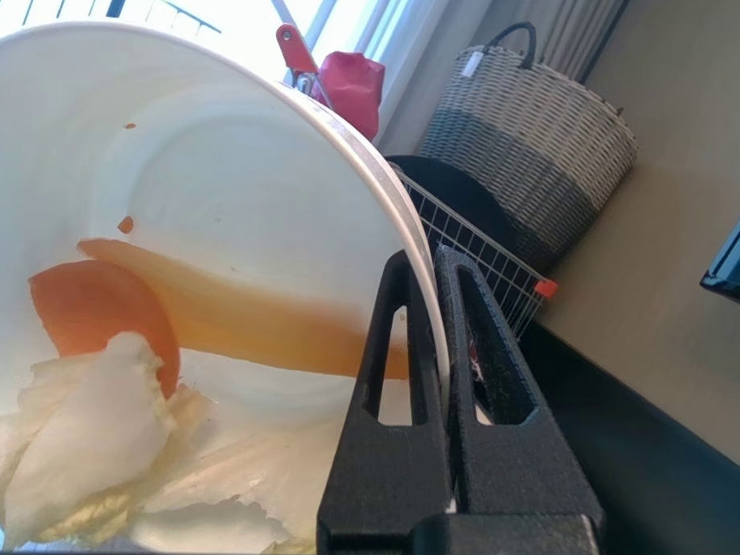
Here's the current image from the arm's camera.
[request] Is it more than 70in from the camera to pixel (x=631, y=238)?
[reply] Nope.
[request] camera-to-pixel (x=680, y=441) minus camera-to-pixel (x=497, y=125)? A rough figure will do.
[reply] -10in.
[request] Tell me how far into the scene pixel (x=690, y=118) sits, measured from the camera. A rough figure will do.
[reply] 36in.
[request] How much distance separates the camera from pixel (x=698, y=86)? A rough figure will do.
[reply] 37in.
